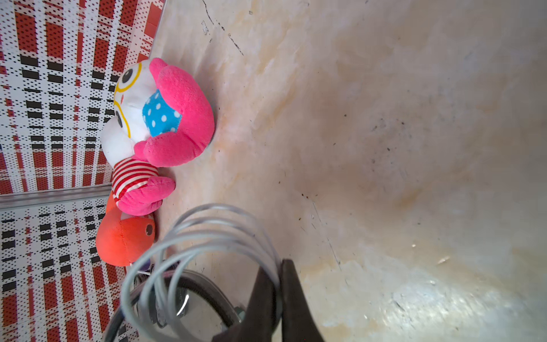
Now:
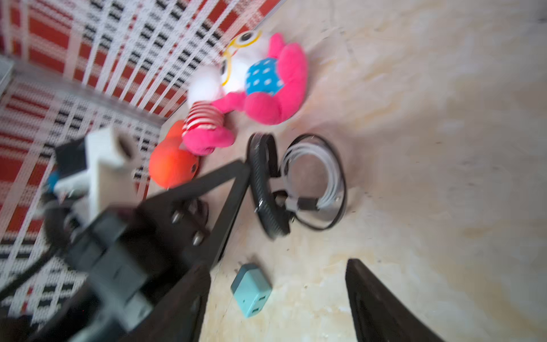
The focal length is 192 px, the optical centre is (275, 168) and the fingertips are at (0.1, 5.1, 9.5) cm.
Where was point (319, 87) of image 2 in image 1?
[225, 96]
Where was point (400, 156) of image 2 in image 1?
[317, 143]
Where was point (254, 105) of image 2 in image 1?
[156, 152]
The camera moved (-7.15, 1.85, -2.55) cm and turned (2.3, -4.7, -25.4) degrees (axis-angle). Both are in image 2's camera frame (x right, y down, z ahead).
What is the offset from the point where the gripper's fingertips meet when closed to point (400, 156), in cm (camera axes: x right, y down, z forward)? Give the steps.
Same point in image 1: (317, 143)
Lens distortion: small
Without the rotation = (317, 143) rotated by (-2.3, 4.7, 25.4) degrees = (338, 174)
Disparity in x = 338 − 400 = -62 px
Pixels from centre = 338 − 275 = 63 px
Depth = (focal length × move right − pixels from centre × move ahead) ÷ disparity = (192 × (-7.15) − 63 × (-2.55)) ÷ (-62) = (-1372.8 − (-160.65)) ÷ (-62) = -1212.15 ÷ (-62) = 19.6 cm
Right of the camera = (x − centre x) × depth ÷ focal length = (400 − 275) × 19.6 ÷ 192 = 12.8 cm
Down from the camera = (y − centre y) × depth ÷ focal length = (156 − 168) × 19.6 ÷ 192 = -1.2 cm
Offset = (right, down, depth) − fingertips = (12.8, -1.2, 19.6) − (0.1, 5.1, 9.5) = (12.7, -6.3, 10.1) cm
Between the fingers? no
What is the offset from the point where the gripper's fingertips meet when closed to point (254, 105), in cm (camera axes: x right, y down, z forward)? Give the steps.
Same point in image 1: (156, 152)
Lens distortion: small
Without the rotation = (156, 152) rotated by (-2.3, 4.7, 25.4) degrees = (193, 116)
Disparity in x = 193 − 254 = -61 px
Pixels from centre = 193 − 275 = -82 px
Depth = (focal length × move right − pixels from centre × move ahead) ÷ disparity = (192 × (-7.15) − (-82) × (-2.55)) ÷ (-61) = (-1372.8 − 209.1) ÷ (-61) = -1581.9 ÷ (-61) = 25.9 cm
Right of the camera ≈ -2.8 cm
Down from the camera ≈ -8.0 cm
Offset = (right, down, depth) − fingertips = (-2.8, -8.0, 25.9) − (0.1, 5.1, 9.5) = (-2.9, -13.1, 16.4) cm
Between the fingers? no
